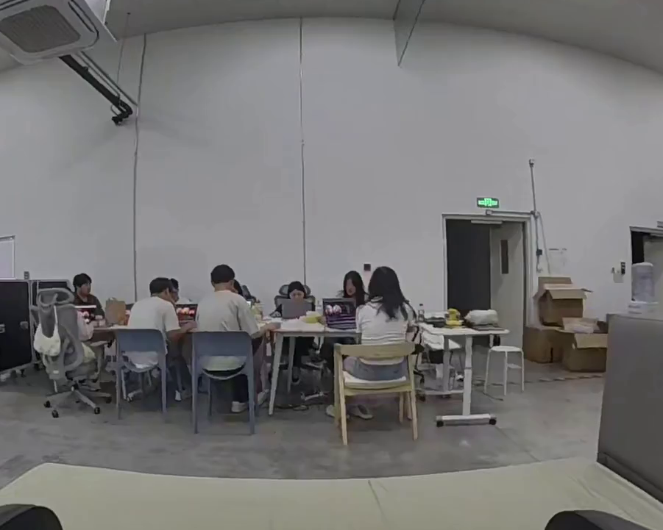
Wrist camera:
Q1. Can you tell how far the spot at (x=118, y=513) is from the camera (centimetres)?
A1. About 90.4 centimetres from the camera.

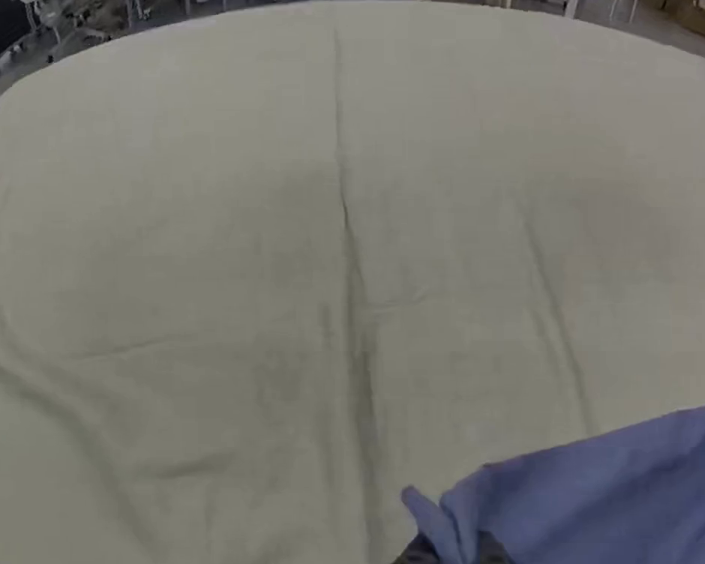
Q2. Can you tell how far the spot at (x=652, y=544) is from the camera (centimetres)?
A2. About 12.8 centimetres from the camera.

